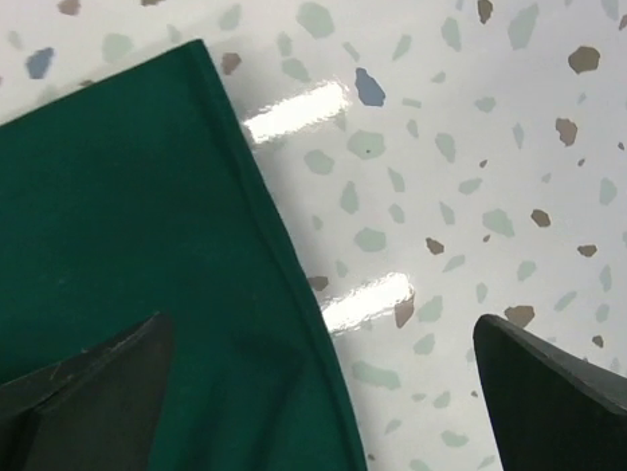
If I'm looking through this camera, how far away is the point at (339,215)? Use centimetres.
about 28.2cm
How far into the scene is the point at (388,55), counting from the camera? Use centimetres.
about 27.4cm
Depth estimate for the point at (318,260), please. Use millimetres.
about 284mm
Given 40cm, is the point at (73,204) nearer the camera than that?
yes
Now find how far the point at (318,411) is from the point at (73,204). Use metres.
about 0.168m
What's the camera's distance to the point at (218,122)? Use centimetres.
about 26.0cm
